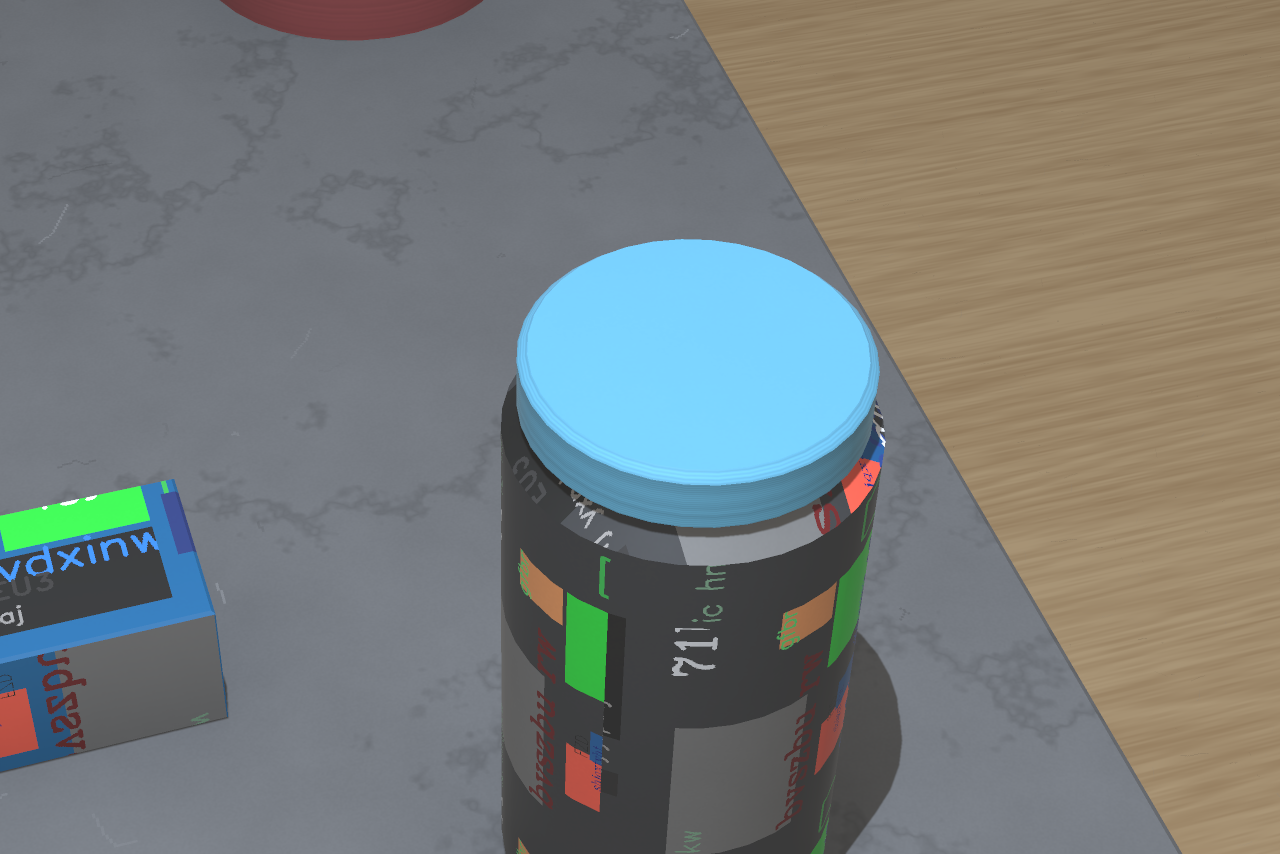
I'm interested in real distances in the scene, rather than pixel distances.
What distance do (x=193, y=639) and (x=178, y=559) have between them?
0.80 inches

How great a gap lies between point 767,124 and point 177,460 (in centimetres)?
156.3

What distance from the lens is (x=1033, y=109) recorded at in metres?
2.201

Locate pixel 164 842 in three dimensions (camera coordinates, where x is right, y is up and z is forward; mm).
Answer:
(-110, -96, 561)

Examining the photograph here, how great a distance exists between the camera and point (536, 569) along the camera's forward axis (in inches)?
18.53

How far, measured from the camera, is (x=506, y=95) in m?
0.774

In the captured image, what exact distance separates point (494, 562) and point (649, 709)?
15.7 cm

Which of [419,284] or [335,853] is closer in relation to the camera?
[335,853]

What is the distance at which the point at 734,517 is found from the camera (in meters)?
0.445

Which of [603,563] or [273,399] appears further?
[273,399]

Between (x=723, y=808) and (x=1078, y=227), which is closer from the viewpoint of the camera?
(x=723, y=808)

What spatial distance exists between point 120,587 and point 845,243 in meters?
1.529

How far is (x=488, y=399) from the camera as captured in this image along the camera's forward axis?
67.2cm

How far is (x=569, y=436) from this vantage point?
44.5 cm

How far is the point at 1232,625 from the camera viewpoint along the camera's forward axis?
1758 mm

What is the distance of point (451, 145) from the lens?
0.754 metres

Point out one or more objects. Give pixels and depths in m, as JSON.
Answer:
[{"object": "jar", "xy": [683, 553], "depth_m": 0.448}]

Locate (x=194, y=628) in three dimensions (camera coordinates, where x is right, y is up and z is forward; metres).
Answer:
(-0.103, -0.047, 0.563)
